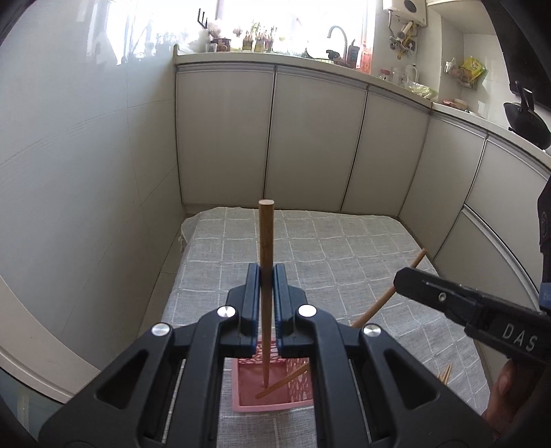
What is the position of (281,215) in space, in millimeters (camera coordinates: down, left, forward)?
(-6, -44, 548)

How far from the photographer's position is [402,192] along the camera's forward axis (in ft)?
3.223

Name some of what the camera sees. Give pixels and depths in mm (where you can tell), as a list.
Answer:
- grey checked cloth (344, 248): 462 mm
- wooden chopstick (266, 241): 98 mm
- pink basket (276, 405)

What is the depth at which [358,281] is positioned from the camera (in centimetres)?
38.4

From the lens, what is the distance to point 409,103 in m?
0.717

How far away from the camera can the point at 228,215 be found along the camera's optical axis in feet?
1.747

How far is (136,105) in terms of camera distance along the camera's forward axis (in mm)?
453

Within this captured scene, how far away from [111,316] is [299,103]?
3.060ft

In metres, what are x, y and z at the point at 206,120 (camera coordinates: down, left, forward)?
(-0.383, 0.229, 0.763)

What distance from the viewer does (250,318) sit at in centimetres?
6.9

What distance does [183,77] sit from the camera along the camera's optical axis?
653mm

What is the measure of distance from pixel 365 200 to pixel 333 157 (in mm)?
301

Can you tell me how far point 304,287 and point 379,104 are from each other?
0.834 metres

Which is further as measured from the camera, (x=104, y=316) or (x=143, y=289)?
(x=143, y=289)

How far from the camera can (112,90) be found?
0.330m

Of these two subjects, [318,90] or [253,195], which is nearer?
[318,90]

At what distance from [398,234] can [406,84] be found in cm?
109.5

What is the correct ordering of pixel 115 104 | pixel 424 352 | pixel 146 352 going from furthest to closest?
pixel 115 104 > pixel 424 352 > pixel 146 352
